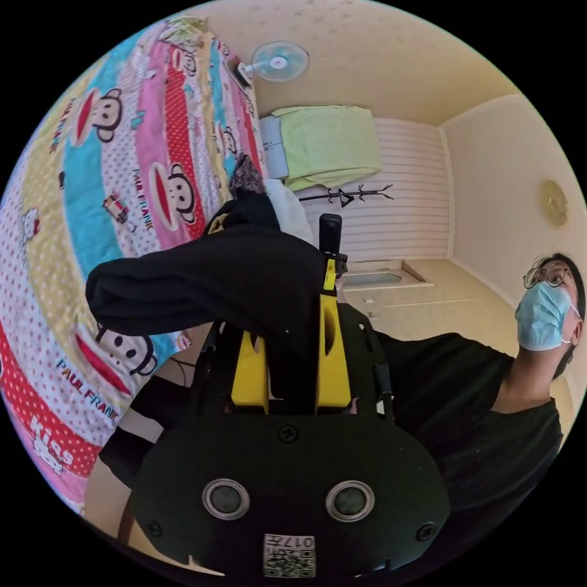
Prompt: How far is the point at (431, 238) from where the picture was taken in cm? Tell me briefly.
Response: Estimated at 221 centimeters.

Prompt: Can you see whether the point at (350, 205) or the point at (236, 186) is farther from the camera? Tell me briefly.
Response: The point at (350, 205), I'd say.

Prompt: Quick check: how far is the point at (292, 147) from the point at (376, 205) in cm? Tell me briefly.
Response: roughly 140 centimeters

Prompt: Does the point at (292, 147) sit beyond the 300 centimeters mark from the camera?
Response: No

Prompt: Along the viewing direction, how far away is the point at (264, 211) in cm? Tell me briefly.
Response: Somewhere near 59 centimeters.

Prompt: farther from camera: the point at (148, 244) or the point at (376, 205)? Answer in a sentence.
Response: The point at (376, 205) is the farther one.

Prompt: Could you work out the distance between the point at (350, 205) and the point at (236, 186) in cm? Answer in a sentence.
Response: I get 197 centimeters.

